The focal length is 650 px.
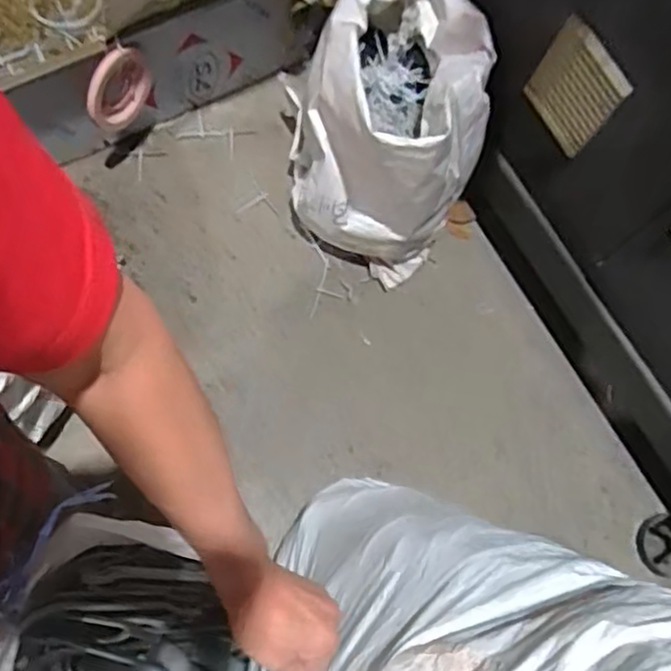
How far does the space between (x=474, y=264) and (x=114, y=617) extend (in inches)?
45.67

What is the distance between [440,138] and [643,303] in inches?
18.89

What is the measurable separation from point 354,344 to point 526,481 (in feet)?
1.440

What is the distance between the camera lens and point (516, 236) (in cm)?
141.2

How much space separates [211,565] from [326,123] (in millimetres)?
953

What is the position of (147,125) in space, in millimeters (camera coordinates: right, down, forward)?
(-422, -444, 1465)

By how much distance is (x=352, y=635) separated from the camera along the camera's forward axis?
2.378 feet

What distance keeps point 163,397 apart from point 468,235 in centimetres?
123.1

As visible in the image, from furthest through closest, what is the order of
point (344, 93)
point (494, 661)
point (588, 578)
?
point (344, 93) → point (588, 578) → point (494, 661)

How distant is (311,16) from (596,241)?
2.347ft

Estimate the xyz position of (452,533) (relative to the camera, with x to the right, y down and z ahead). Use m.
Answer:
(0.137, 0.245, 0.787)

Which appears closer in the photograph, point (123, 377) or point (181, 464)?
point (123, 377)

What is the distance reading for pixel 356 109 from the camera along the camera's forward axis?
1.120 m

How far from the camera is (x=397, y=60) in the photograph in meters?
1.321

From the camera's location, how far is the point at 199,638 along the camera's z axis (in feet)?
1.774

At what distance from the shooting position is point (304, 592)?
44.3 cm

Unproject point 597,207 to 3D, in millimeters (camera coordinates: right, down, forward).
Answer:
(430, -199, 1253)

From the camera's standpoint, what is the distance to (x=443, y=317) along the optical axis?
144.9 centimetres

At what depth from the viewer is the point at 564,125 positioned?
1204 mm

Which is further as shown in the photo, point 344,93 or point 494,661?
point 344,93

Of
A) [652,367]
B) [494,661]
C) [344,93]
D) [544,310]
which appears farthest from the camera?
[544,310]

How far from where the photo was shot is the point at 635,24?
1.037m
